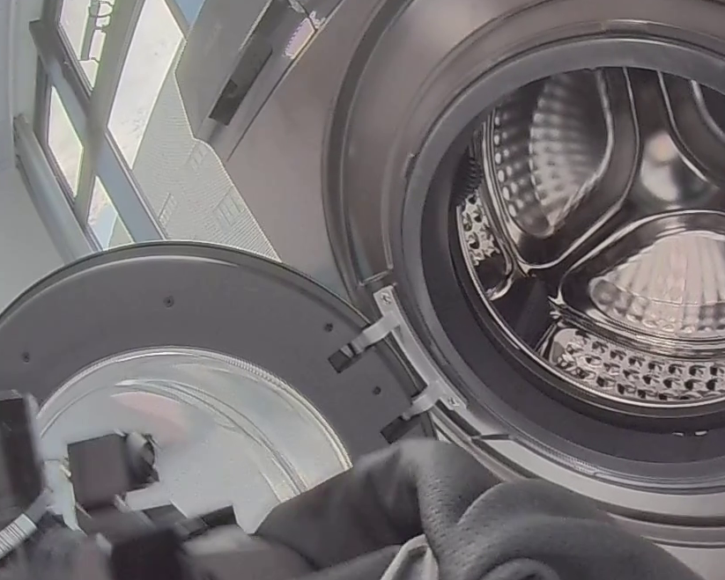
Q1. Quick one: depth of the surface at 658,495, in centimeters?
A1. roughly 30.3 cm

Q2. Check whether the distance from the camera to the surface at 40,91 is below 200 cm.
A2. no

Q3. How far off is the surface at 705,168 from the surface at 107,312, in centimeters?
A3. roughly 57.7 cm

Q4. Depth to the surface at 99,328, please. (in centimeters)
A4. roughly 34.2 cm

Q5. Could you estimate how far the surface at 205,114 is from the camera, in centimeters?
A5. roughly 41.4 cm

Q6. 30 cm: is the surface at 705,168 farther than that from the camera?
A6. yes

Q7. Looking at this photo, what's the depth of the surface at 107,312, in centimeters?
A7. roughly 34.3 cm

